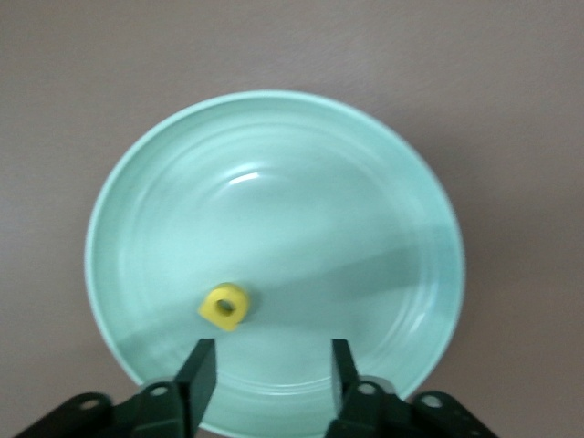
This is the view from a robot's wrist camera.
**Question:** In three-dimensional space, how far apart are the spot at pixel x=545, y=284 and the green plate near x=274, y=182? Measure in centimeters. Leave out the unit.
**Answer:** 17

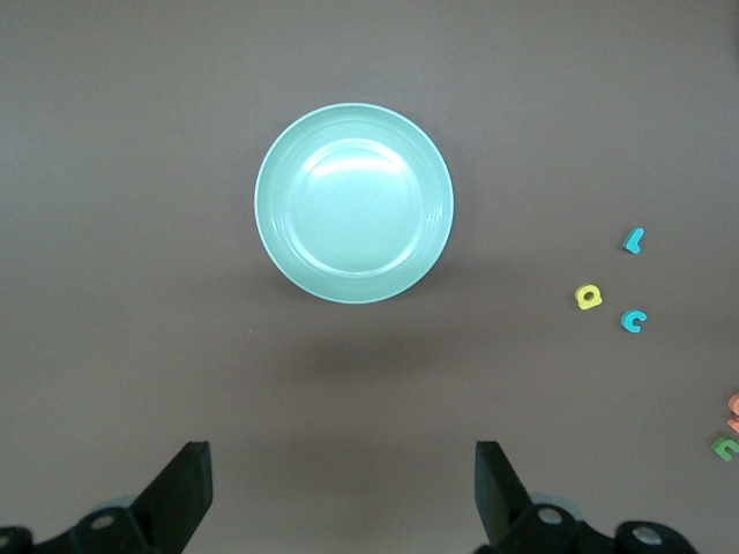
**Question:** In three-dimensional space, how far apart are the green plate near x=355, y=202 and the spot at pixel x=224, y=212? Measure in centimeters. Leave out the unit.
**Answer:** 14

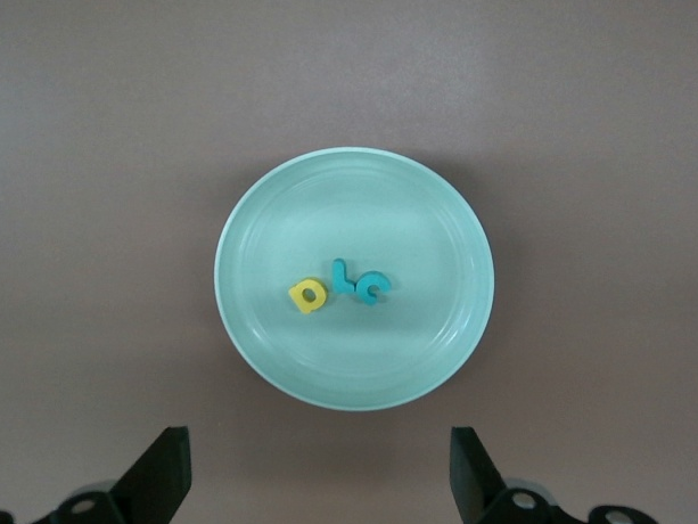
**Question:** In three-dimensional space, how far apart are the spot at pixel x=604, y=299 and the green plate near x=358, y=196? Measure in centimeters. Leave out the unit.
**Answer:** 20

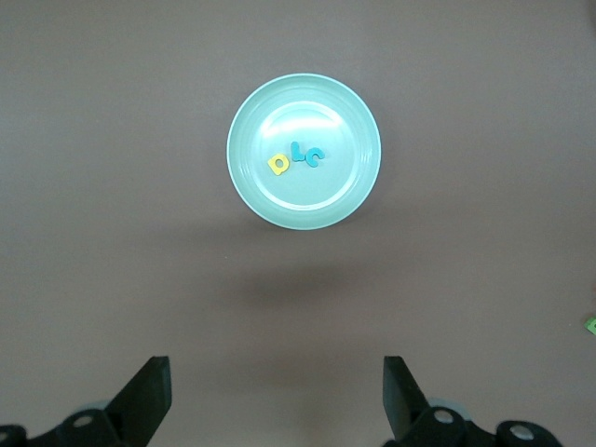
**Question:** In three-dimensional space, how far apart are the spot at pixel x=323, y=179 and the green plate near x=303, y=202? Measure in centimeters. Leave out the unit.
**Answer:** 4

